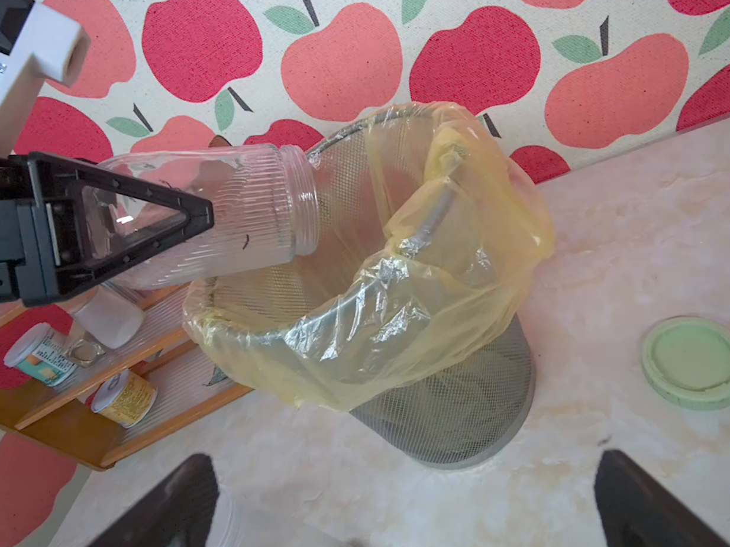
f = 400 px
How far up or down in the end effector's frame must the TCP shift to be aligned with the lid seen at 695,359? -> Down 15.6 cm
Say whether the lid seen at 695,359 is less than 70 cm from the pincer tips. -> Yes
